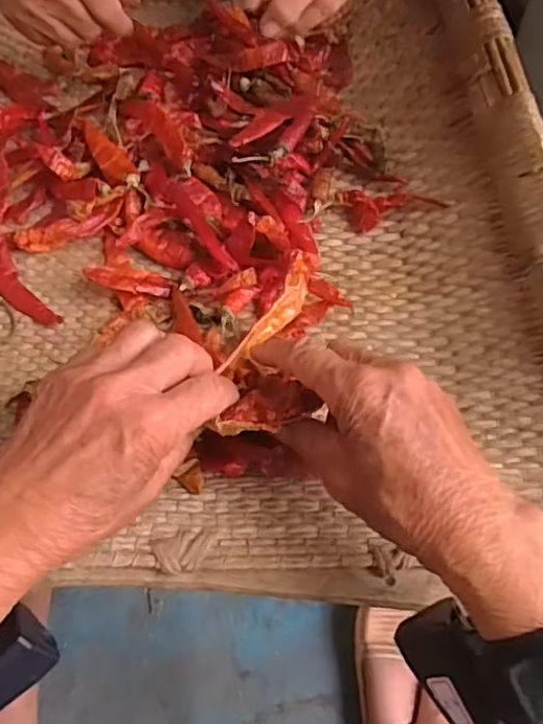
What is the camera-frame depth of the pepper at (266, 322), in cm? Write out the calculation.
Edge pixels: (302, 252), (222, 373)
Actual size parallel to the image plane ≈ 8.3 cm
Apparent size = √((302 − 222)² + (373 − 252)²) = 145 px
Focal length ≈ 620 px
Distance from the camera = focal length × actual size / apparent size = 620 × 8.3 / 145 = 35.5 cm
